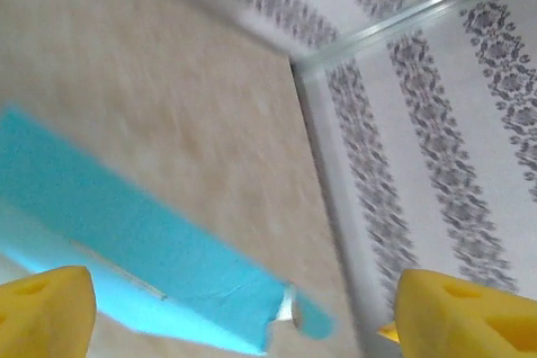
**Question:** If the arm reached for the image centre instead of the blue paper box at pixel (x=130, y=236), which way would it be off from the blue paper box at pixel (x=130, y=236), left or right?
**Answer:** right

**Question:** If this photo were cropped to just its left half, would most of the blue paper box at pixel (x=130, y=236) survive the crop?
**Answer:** yes

